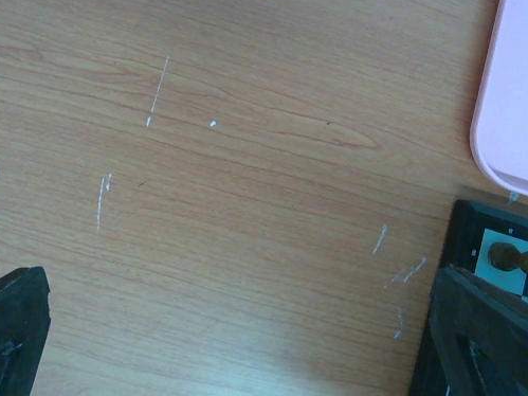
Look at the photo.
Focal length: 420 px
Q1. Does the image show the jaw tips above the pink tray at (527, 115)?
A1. No

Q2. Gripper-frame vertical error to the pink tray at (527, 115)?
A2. Down: 1.1 in

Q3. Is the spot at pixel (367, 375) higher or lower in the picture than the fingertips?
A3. Lower

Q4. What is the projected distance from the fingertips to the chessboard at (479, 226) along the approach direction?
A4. Approximately 5.3 in

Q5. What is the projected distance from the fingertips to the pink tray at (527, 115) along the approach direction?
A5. Approximately 7.4 in

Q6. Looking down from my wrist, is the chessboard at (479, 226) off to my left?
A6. No

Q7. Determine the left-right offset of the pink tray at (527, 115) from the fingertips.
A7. Right: 7.6 in

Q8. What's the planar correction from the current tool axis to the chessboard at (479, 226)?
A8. Right: 5.8 in; down: 3.1 in

